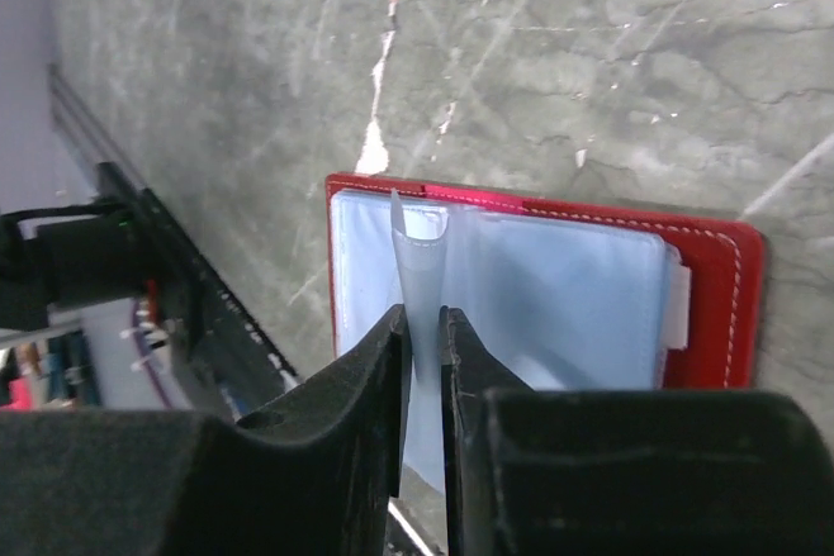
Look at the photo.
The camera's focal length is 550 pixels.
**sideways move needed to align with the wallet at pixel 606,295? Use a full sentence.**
The lateral move that lines the hand up with the wallet at pixel 606,295 is 4.3 centimetres right.

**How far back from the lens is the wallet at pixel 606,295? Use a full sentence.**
The wallet at pixel 606,295 appears at a camera distance of 12.9 centimetres.

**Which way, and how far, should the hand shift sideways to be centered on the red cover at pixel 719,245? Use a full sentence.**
The lateral move that lines the hand up with the red cover at pixel 719,245 is 6.2 centimetres right.

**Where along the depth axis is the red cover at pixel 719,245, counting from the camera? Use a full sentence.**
Looking through the camera, the red cover at pixel 719,245 is about 11.4 centimetres away.

